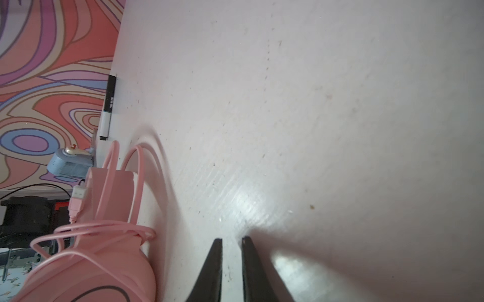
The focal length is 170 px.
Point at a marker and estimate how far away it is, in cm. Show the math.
Position in the image: (103, 131)
Opposite edges: (102, 139), (111, 75)
Span in the image = sqrt((111 - 102)^2 + (139 - 75)^2) = 65 px
True span: about 14.5 cm
Distance from the camera = focal length * true span / span in the image = 170 * 14.5 / 65 = 37.9 cm
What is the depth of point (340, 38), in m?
0.07
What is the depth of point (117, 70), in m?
0.41
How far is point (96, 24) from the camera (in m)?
0.46
